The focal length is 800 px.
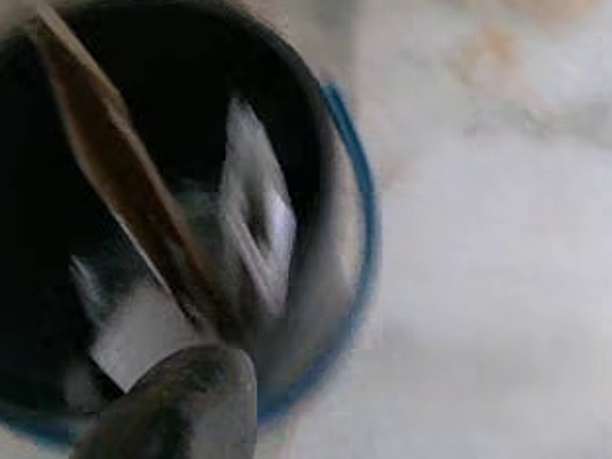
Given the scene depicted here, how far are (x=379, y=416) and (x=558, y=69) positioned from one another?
0.37 m

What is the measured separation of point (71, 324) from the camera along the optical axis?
2.209 ft

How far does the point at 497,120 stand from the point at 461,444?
308 millimetres

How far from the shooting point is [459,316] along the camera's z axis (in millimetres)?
703

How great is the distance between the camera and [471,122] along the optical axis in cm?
77.4

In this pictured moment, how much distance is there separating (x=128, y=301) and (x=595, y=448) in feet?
1.36

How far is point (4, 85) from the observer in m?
0.55

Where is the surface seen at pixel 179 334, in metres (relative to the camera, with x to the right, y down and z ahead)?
(-0.104, 0.087, 0.663)

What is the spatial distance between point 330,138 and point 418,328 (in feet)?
0.95

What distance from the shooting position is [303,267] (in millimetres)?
465

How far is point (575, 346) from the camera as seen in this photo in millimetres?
678

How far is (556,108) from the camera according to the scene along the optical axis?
759mm

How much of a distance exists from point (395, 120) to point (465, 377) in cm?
26.4

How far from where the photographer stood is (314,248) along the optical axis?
0.47 metres

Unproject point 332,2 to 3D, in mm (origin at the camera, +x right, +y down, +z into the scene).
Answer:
(28, -234, 861)

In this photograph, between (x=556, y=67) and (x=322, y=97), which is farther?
(x=556, y=67)

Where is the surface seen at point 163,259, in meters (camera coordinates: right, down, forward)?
(-0.093, 0.021, 0.533)

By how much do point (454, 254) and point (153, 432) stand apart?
67.0cm

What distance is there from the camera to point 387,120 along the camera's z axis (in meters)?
0.80
